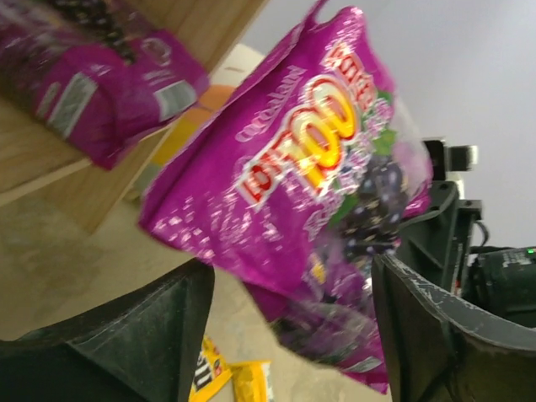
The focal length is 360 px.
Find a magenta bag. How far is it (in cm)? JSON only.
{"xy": [281, 195], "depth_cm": 13.0}
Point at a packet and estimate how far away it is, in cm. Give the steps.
Location: (250, 378)
Edges: (233, 384), (271, 380)
Span in pixels = √((271 - 233)² + (384 - 380)²) = 38 px
Actual span ≈ 4.9 cm
Distance from the camera = focal length × actual span / span in pixels = 360 × 4.9 / 38 = 46.4 cm
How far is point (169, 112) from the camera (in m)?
0.265
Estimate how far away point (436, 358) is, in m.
0.081
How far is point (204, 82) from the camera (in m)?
0.320
